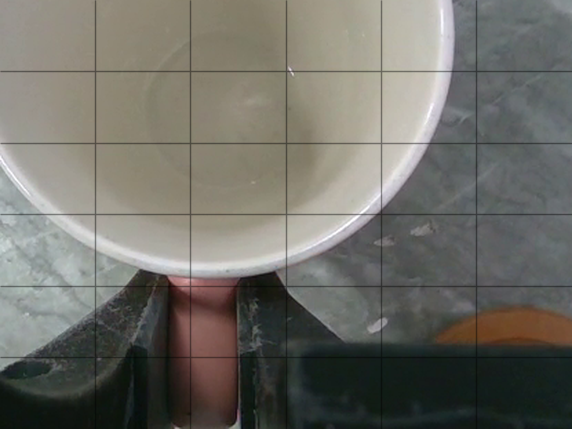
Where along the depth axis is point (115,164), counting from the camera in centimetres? 14.1 centimeters.
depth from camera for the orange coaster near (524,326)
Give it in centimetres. 22.5 centimeters.
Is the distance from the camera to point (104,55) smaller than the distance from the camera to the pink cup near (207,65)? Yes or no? Yes.
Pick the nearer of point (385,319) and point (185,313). Point (185,313).
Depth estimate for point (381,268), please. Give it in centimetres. 23.0 centimeters.
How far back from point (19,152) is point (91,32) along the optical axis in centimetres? 3.2 centimeters.
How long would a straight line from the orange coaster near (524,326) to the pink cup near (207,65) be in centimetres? 14.6 centimeters.
